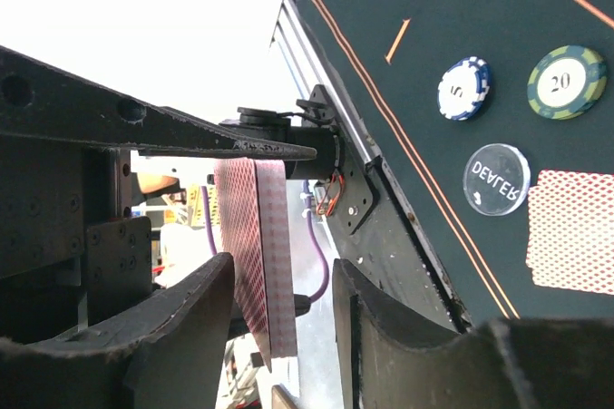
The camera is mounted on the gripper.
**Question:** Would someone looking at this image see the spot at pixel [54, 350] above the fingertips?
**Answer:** No.

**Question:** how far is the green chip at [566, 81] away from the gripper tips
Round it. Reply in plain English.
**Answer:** Straight-line range from the fingertips to the green chip at [566, 81]: 20 cm.

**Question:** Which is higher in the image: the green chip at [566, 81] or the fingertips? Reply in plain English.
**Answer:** The green chip at [566, 81] is higher in the image.

